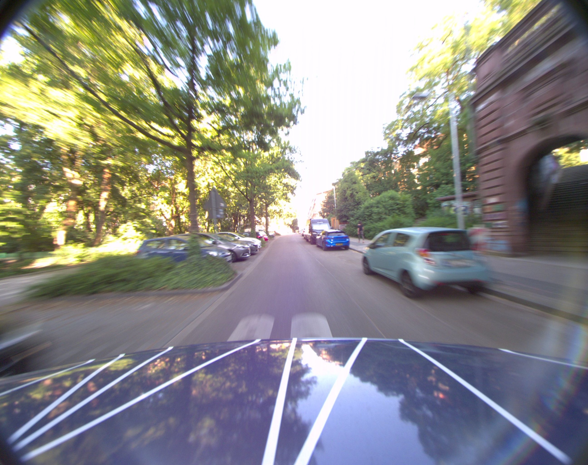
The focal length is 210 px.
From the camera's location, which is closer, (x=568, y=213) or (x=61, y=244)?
(x=568, y=213)

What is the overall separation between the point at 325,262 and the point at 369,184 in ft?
88.2

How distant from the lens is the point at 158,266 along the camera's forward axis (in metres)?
6.81

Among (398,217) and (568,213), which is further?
(398,217)

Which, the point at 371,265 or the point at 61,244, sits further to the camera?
the point at 61,244

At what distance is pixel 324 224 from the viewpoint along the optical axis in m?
20.3

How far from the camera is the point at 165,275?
668 cm

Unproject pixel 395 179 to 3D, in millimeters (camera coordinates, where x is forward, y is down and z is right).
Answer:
(30446, -8075, 14784)

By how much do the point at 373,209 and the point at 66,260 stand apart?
22.0 meters

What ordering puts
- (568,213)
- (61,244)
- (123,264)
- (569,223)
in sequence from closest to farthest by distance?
1. (123,264)
2. (569,223)
3. (568,213)
4. (61,244)

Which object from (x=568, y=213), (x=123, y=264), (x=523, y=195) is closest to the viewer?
(x=123, y=264)

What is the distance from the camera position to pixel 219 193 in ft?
96.8

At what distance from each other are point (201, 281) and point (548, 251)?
12448mm

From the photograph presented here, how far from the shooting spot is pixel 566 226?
344 inches

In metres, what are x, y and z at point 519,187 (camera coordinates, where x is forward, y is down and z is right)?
(7.14, -1.64, 7.74)

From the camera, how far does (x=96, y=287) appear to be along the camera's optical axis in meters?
5.41

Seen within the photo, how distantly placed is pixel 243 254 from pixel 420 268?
840cm

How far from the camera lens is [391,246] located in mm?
5238

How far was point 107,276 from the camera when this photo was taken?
546 cm

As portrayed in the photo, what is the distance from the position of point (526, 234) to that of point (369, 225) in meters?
12.4

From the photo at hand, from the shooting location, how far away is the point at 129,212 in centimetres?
1679

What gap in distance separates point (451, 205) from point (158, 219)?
59.2 metres

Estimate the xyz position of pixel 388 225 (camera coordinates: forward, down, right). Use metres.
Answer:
(16.44, -0.74, 7.39)
